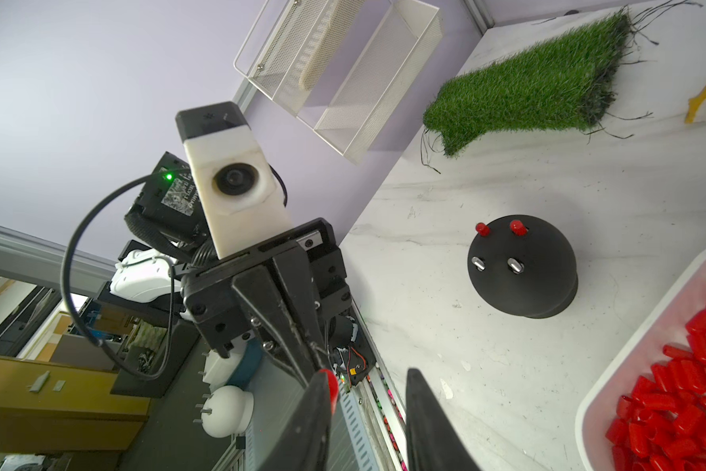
The white tray @ (599,410): nearer than 45 centimetres to the end effector's fingertips?
Yes.
